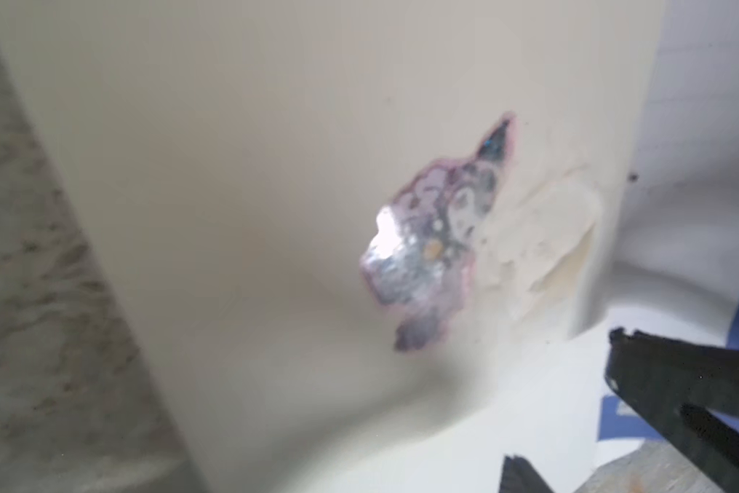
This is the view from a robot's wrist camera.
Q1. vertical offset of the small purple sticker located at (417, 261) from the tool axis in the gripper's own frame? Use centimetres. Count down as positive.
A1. -3.8

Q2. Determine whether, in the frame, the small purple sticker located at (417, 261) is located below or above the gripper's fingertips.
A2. above

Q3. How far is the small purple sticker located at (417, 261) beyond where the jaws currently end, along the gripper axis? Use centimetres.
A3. 1.4

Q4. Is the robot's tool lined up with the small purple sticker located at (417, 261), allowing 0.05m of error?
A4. yep

